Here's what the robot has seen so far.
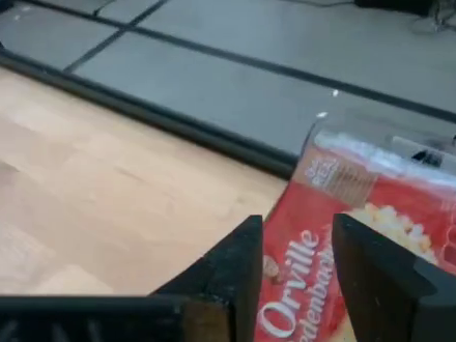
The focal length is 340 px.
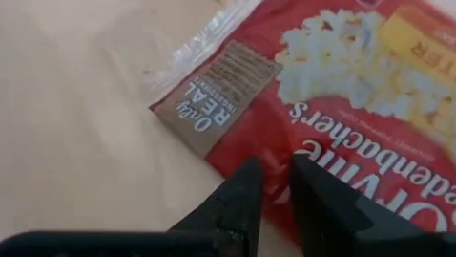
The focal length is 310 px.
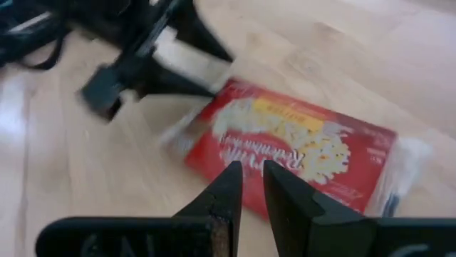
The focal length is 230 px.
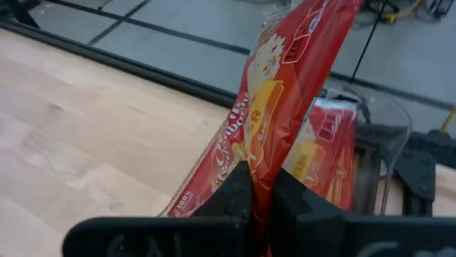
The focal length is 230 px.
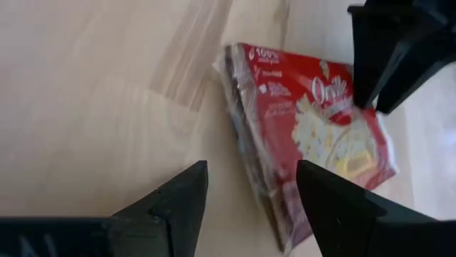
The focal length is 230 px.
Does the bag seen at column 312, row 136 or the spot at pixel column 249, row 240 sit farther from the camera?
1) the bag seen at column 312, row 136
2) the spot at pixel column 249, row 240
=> 1
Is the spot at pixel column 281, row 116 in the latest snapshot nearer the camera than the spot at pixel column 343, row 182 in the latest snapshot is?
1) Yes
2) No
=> 2
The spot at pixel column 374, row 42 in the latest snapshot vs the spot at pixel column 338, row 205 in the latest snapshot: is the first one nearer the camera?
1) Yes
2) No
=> 2
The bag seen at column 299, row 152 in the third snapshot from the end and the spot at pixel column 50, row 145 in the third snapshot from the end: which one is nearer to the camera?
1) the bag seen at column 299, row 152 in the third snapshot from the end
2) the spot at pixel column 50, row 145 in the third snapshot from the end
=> 1
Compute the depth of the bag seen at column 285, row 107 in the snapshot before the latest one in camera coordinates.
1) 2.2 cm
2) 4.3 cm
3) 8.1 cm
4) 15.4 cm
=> 3
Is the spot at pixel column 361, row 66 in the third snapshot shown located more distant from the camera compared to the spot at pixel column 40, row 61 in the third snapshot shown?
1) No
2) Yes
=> 1
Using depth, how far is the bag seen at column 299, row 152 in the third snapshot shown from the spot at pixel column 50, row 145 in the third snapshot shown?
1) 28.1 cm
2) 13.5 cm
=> 1
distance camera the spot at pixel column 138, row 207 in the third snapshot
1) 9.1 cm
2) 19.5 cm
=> 2
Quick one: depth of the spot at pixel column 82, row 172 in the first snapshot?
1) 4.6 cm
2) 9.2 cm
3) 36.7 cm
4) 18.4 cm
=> 3
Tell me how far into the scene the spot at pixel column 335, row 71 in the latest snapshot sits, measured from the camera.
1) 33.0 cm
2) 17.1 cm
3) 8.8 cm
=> 2
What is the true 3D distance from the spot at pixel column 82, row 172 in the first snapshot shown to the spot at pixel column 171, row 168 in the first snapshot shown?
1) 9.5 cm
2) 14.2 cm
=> 1
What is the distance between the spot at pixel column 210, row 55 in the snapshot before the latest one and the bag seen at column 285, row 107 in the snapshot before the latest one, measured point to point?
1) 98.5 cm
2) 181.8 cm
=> 2
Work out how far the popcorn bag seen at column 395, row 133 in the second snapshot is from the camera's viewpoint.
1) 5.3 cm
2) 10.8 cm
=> 2
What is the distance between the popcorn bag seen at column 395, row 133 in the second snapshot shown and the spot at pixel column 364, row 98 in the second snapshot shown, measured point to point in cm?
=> 1.7 cm.
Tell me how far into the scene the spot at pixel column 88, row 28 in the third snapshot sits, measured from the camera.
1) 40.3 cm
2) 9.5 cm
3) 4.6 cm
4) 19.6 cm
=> 4
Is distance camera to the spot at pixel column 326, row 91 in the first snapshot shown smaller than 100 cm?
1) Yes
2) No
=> 2
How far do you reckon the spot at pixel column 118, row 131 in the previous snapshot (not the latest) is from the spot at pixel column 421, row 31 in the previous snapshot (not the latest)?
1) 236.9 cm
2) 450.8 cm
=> 1
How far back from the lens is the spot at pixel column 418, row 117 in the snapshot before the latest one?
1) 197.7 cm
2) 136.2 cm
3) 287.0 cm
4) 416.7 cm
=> 2
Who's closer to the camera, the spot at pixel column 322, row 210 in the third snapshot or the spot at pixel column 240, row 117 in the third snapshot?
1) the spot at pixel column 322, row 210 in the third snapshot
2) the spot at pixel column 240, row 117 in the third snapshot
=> 1
